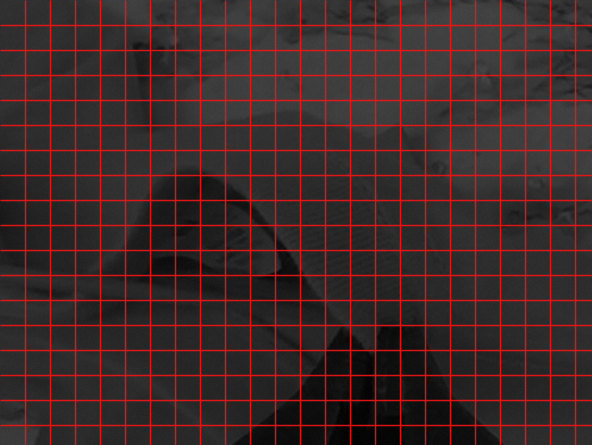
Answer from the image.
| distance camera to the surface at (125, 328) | 0.23 m. |
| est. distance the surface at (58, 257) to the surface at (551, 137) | 0.20 m. |
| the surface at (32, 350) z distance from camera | 0.23 m. |
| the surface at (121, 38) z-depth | 0.37 m. |
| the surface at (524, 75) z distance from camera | 0.34 m. |
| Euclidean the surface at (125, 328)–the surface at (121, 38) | 0.18 m. |
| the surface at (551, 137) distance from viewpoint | 0.33 m. |
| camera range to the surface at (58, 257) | 0.22 m. |
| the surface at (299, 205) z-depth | 0.16 m. |
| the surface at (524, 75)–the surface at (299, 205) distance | 0.21 m. |
